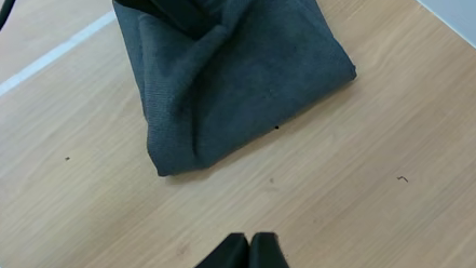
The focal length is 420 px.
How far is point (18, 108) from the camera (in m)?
0.389
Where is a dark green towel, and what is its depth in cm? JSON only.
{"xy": [215, 92], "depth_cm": 38.0}
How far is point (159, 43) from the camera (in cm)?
37.1
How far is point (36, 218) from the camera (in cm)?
35.1
